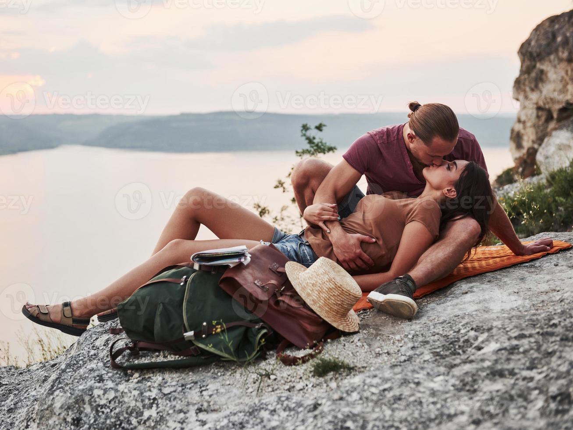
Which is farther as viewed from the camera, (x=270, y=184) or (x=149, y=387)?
(x=270, y=184)

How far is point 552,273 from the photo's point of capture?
3546 millimetres

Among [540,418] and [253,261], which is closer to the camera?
[540,418]

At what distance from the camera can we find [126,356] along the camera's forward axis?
306 cm

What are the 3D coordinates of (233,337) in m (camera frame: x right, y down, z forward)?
(-0.30, 0.68, 2.82)

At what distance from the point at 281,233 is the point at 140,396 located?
1.78m

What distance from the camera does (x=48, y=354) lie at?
16.6 feet

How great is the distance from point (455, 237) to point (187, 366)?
1.99 meters

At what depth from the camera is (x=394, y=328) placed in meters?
3.02

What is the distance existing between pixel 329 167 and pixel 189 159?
23021 millimetres

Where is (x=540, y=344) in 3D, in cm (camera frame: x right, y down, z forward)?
(115, 59, 232)

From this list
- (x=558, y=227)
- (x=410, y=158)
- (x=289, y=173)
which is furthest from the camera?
(x=289, y=173)

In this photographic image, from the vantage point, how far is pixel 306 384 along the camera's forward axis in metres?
2.59

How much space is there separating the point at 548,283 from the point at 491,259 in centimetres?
84

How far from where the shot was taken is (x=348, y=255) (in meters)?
3.62

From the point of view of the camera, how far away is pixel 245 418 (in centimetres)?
243

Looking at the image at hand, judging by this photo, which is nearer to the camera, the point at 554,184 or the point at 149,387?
the point at 149,387

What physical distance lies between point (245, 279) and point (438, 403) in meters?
1.29

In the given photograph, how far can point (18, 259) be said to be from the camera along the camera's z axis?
543 inches

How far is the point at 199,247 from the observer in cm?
363

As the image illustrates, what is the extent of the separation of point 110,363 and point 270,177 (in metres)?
8.25

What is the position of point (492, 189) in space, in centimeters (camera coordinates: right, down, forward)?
(148, -18, 369)

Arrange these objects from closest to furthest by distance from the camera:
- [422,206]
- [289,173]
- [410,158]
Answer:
1. [422,206]
2. [410,158]
3. [289,173]
